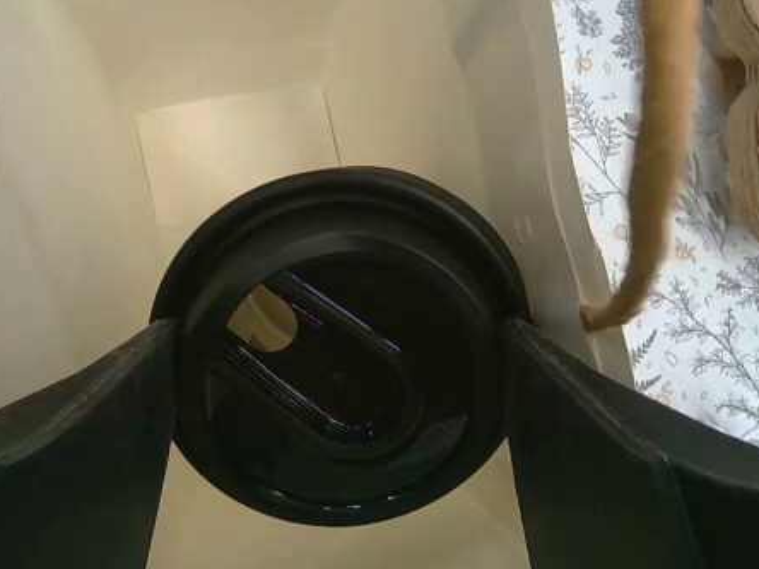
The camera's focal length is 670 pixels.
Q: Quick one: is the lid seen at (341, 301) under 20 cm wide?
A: Yes.
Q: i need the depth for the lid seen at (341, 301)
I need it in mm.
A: 140
